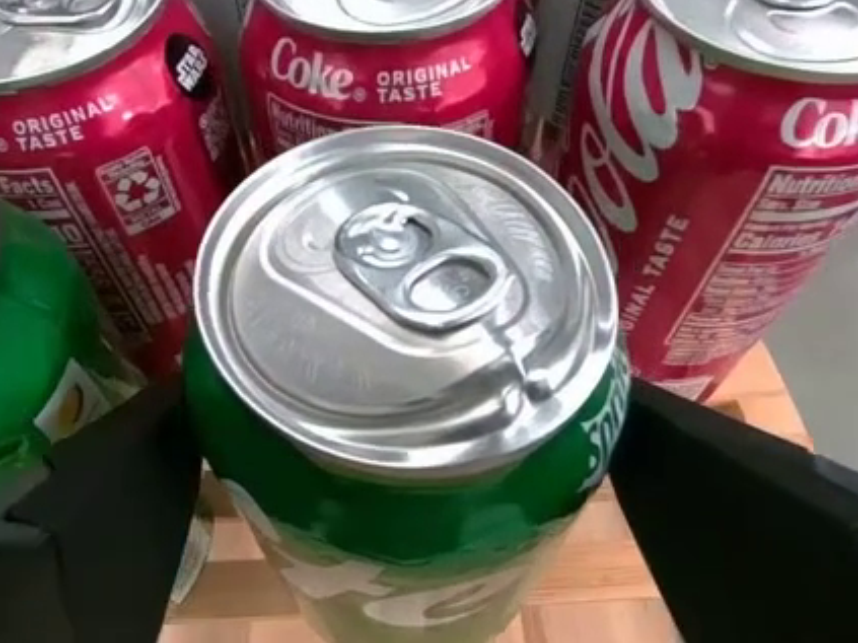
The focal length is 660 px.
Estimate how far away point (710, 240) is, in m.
0.129
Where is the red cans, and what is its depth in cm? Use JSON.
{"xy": [59, 122], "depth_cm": 12.2}
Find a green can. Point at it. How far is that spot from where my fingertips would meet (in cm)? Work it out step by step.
Where the fingertips would meet: pixel (419, 396), depth ~ 10.9 cm
Green can: pixel (402, 386), depth ~ 7.6 cm
Ahead = object depth - fingertip depth = 7.6 - 10.9 = -3.3 cm
Right of the fingertips ~ -0.5 cm
Down from the fingertips ~ -0.7 cm
Total distance = sqrt(ahead**2 + right**2 + down**2) = sqrt((-3.3)**2 + (-0.5)**2 + (-0.7)**2) = 3.4 cm
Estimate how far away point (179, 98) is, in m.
0.133
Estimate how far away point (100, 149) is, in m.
0.126
